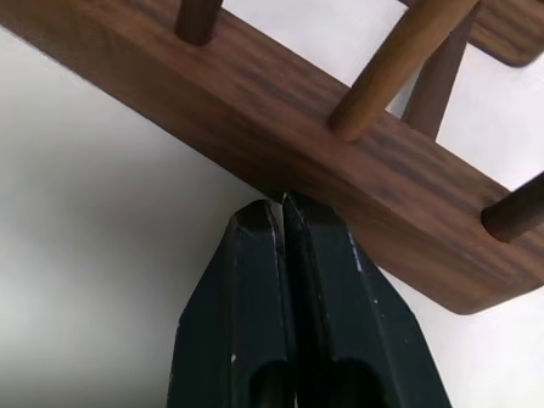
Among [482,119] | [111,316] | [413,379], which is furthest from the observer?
[482,119]

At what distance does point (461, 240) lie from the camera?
0.321 feet

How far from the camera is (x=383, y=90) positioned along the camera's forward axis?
8.3 cm

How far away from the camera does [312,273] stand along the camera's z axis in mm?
70

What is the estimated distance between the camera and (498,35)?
170mm

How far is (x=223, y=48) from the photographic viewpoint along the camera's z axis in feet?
0.311

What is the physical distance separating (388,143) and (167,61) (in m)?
0.047

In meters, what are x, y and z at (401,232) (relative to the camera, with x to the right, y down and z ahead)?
(0.025, 0.005, 0.098)

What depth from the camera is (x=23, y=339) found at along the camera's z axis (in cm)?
8.1

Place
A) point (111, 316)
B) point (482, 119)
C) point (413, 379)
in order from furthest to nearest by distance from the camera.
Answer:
point (482, 119), point (111, 316), point (413, 379)

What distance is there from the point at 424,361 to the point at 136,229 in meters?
0.057

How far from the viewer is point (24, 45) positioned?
10.3 centimetres

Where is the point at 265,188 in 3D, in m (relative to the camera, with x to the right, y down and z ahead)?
(-0.001, -0.003, 0.104)

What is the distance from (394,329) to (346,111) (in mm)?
42

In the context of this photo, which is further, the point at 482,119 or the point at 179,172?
the point at 482,119

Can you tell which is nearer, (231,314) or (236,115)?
(231,314)

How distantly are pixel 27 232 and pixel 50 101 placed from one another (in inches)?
1.18

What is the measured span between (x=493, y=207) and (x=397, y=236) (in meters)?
0.019

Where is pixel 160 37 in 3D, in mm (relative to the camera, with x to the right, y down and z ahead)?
(-22, -33, 92)

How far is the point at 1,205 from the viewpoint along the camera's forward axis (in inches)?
3.47

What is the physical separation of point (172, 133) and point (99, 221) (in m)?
0.025

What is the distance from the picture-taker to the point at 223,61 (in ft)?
0.307

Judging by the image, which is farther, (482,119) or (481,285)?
(482,119)
